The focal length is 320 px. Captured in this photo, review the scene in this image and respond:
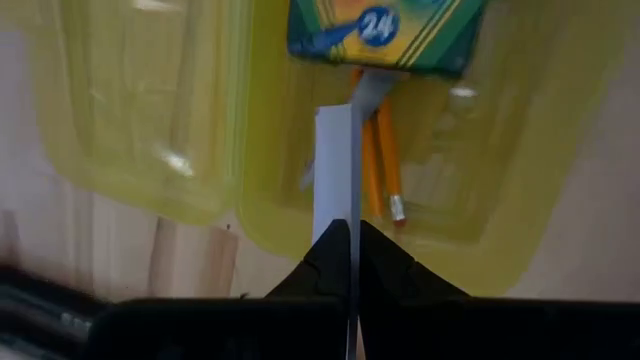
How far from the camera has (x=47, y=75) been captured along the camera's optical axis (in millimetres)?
196

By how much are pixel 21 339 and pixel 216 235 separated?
20.9cm

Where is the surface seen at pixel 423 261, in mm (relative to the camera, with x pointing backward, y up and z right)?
(-186, -45, 58)

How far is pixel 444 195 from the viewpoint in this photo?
0.17 metres

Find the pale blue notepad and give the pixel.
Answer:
(335,164)

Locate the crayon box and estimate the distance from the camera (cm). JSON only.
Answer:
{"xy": [385, 36], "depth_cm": 12.3}

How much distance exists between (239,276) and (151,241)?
2.59 inches

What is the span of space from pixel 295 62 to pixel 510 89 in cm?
10.5

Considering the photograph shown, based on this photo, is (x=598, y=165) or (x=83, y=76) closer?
(x=598, y=165)

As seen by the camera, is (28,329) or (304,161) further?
(28,329)

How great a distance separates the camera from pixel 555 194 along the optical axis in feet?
0.53

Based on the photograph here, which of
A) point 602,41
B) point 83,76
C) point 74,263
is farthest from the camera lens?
point 74,263

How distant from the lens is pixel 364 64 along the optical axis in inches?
5.08

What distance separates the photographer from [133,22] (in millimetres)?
177

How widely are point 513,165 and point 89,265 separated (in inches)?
11.32

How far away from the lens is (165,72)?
18.2 centimetres

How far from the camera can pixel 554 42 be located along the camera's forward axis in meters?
0.14

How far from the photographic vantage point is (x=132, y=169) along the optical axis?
0.20 metres

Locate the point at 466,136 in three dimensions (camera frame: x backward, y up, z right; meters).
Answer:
(-0.162, 0.023, 0.072)
